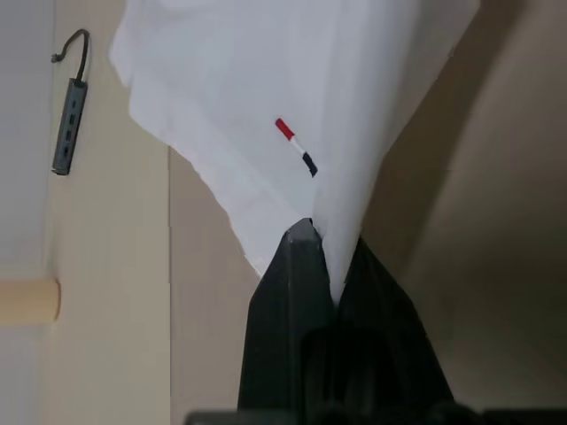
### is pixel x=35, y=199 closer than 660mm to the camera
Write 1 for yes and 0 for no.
1

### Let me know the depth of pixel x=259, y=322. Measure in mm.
Roughly 62mm

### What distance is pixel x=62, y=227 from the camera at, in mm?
Roughly 459mm

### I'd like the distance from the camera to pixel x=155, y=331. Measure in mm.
Roughly 226mm

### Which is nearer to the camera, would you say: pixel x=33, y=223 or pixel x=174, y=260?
Pixel x=174, y=260

